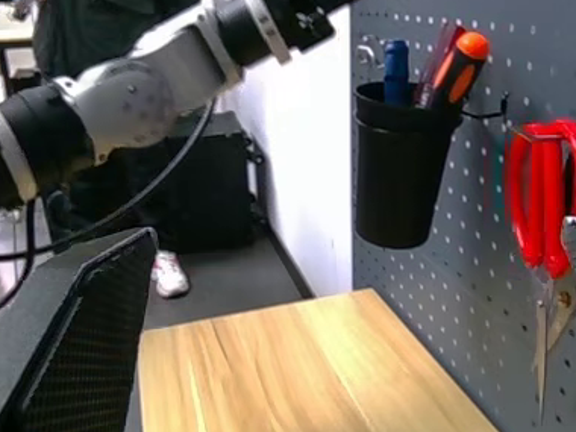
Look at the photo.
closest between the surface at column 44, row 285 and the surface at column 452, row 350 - the surface at column 44, row 285
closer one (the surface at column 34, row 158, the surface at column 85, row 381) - the surface at column 85, row 381
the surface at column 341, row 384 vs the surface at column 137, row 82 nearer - the surface at column 137, row 82
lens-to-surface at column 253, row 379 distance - 585 mm
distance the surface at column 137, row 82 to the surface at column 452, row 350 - 390 mm
